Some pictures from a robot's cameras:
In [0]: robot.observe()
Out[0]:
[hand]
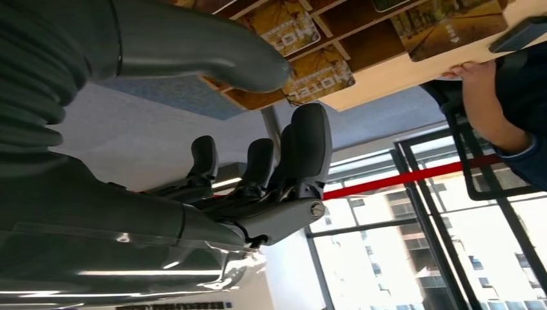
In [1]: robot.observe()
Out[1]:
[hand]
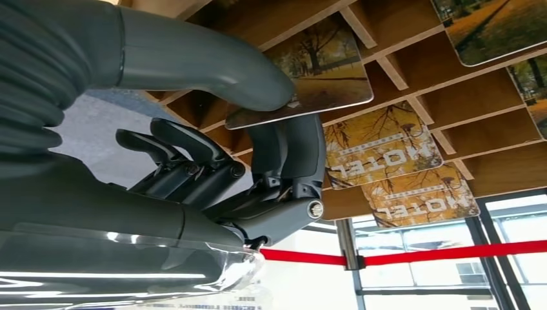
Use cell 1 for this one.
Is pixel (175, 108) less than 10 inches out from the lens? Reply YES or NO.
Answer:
YES.
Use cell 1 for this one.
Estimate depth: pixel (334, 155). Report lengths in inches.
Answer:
About 6.4 inches.
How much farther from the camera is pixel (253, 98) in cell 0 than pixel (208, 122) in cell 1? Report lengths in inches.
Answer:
4.2 inches.
